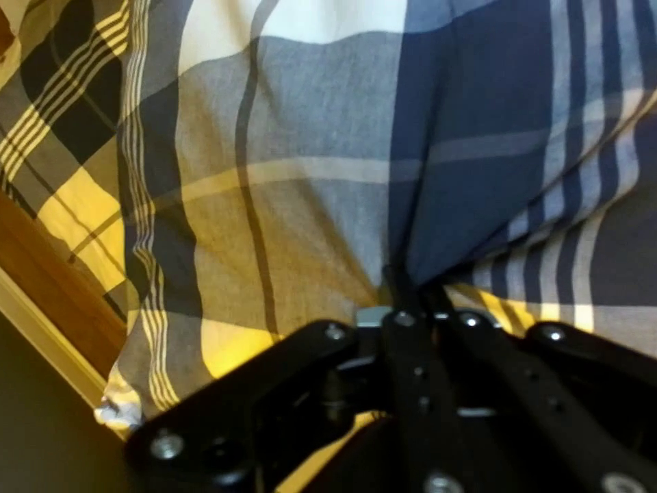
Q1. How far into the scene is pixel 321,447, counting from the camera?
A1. 116 millimetres

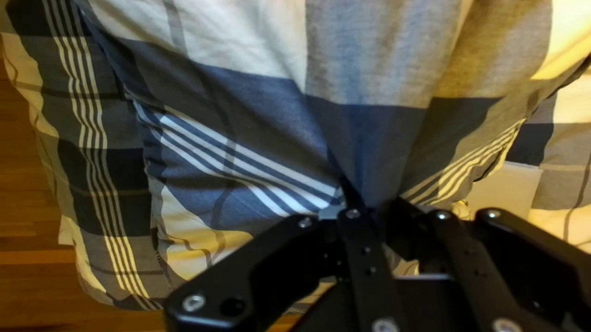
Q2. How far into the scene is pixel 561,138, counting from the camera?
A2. 557 millimetres

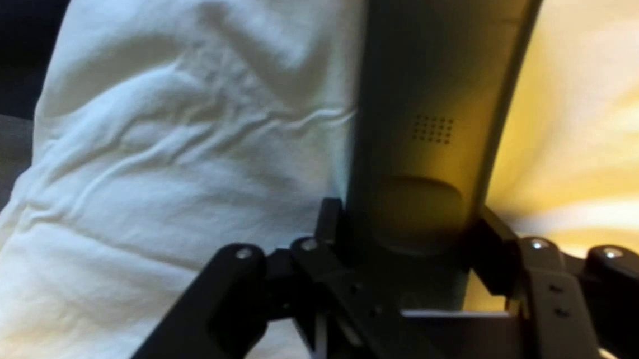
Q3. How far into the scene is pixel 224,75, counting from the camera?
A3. 142 millimetres

